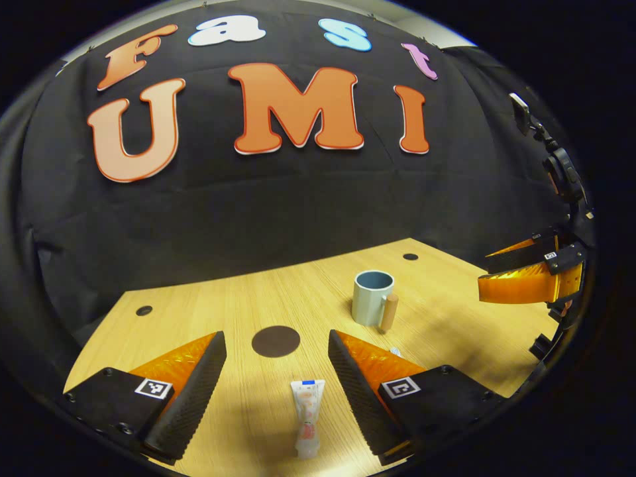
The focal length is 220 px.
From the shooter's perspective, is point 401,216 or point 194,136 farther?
point 401,216

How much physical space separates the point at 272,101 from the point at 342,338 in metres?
0.590

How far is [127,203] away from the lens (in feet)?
1.316

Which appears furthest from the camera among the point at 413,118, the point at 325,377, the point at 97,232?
the point at 413,118

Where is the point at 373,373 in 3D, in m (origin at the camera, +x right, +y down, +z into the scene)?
(0.034, 0.080, 0.089)

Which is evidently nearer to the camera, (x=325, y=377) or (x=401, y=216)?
(x=325, y=377)

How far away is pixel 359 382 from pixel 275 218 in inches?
21.45

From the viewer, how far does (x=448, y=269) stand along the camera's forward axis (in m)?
0.536

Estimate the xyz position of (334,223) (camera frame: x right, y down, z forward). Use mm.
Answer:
(54, -53, 668)

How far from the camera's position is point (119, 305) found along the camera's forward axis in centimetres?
41.6

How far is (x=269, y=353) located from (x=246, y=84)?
702 mm

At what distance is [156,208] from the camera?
0.445 metres

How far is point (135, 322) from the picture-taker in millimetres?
357

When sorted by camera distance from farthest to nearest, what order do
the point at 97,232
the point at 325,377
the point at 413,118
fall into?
1. the point at 413,118
2. the point at 97,232
3. the point at 325,377

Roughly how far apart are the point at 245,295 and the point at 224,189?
0.323 metres

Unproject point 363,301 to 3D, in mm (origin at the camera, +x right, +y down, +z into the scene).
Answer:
(86, 127, 367)

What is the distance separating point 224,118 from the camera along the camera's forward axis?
417 millimetres

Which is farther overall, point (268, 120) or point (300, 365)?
point (268, 120)

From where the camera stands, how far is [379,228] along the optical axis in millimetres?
737

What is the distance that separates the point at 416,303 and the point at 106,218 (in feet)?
2.843

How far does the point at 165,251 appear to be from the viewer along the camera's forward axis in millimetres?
502

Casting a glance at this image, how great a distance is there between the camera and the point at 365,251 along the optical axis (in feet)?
2.422

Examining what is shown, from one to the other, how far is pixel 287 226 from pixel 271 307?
0.882 ft
